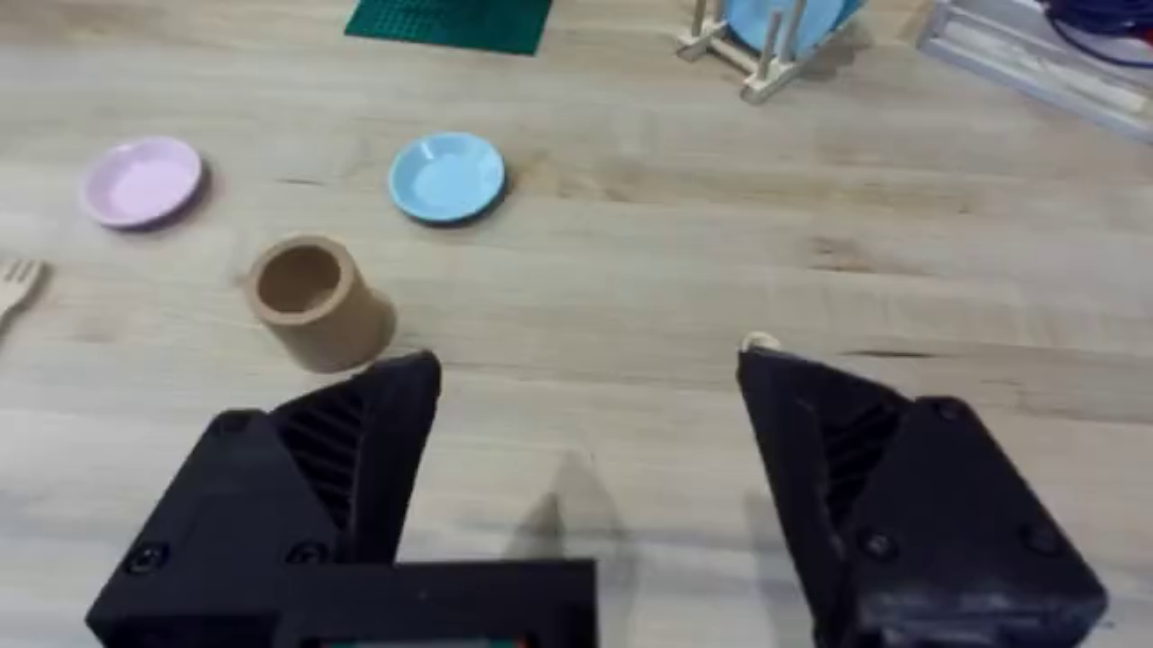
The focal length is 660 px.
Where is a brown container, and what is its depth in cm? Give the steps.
Position in the image: (334, 332)
Opposite edges: (280, 339), (358, 269)
Span in the image = √((358 − 280)² + (339 − 269)²) = 105 px
Actual span ≈ 5.5 cm
Depth = focal length × actual span / span in the image = 660 × 5.5 / 105 = 34.6 cm
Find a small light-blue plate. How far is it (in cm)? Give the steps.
Position in the image: (445, 173)
Opposite edges: (390, 179), (503, 179)
Span in the image = 503 − 390 = 113 px
Actual span ≈ 7.7 cm
Depth = focal length × actual span / span in the image = 660 × 7.7 / 113 = 45.0 cm
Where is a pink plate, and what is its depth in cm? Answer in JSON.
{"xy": [141, 180], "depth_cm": 45.6}
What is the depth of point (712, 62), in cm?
52.4
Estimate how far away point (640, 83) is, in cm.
51.1
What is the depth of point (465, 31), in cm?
54.2
